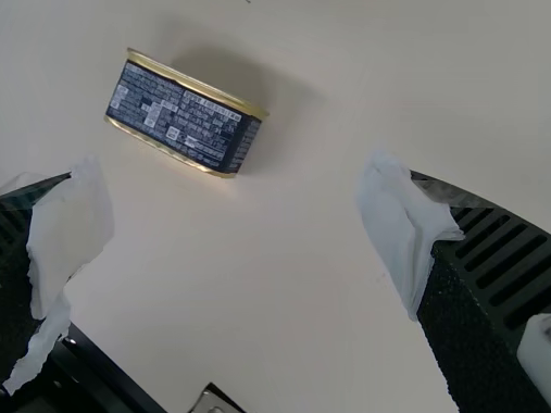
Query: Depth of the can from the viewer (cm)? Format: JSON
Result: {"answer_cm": 25.9}
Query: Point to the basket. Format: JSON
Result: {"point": null}
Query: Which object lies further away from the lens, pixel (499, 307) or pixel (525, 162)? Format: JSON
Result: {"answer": "pixel (525, 162)"}
